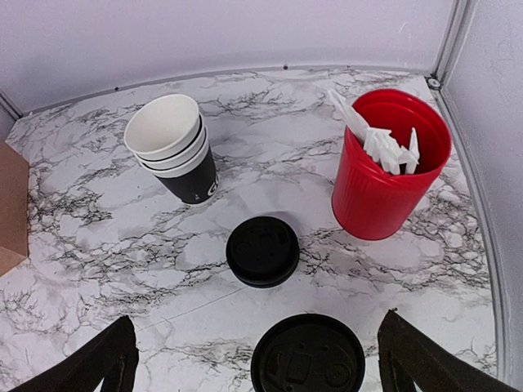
Which vertical image direction gets the gripper lined up with the black lid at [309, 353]? down
i'm wondering: would 0.3m forward take the fingertips past the red cup? Yes or no? yes
Sideways direction to move the gripper away from the red cup? left
From the camera's view, is my hand to the right of the black lid? Yes or no? no
